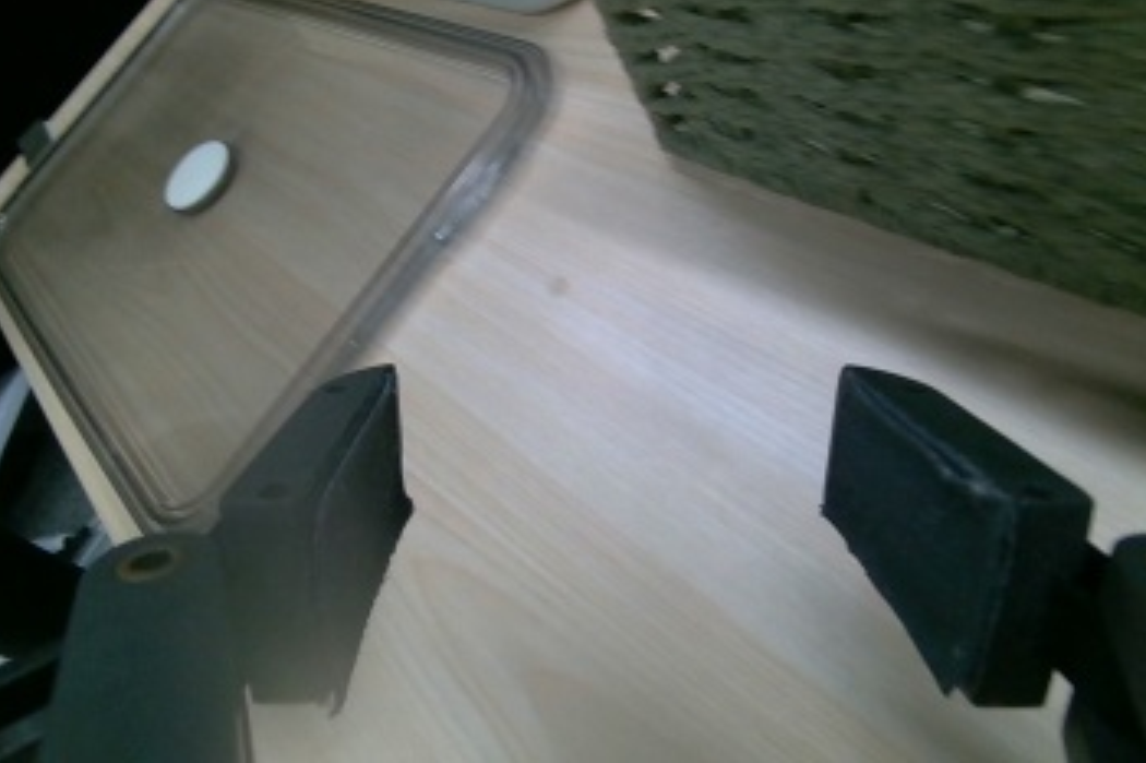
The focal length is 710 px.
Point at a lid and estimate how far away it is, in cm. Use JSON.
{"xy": [250, 194], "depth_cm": 28.7}
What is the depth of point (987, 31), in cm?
10.3
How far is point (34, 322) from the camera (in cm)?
32.1
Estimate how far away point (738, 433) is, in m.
0.16
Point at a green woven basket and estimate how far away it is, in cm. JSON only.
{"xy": [1003, 116], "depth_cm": 11.4}
